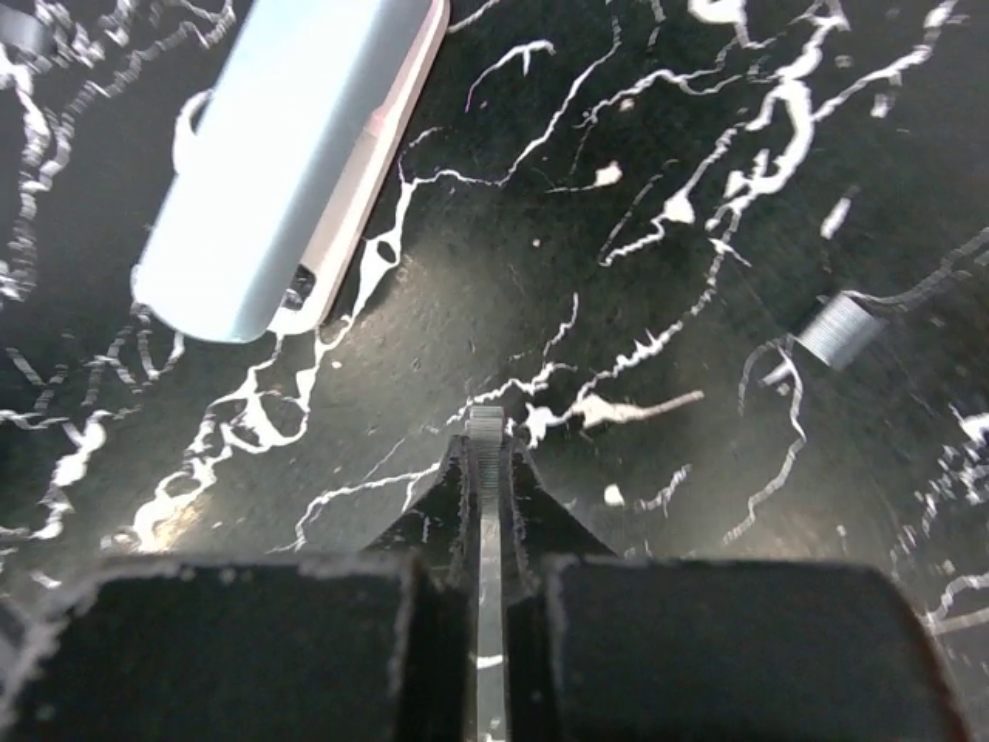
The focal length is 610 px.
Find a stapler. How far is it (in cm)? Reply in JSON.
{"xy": [263, 217], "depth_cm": 13.1}
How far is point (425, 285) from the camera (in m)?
0.176
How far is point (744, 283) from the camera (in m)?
0.162
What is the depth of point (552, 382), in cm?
17.6
